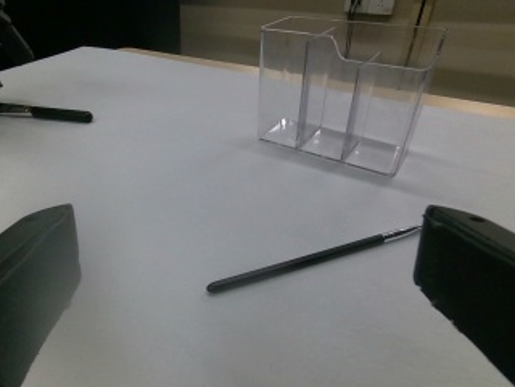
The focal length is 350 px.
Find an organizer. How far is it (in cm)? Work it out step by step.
Location: (346, 70)
Edges: (259, 89), (420, 102)
Size in the image = √((420 − 259)² + (102 − 89)²) = 162 px
True size ≈ 12.5 cm
Distance = focal length × true size ÷ size in the image = 350 × 12.5 ÷ 162 = 27.0 cm
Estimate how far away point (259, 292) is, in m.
0.193
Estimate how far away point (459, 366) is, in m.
0.155
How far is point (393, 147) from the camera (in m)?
0.264
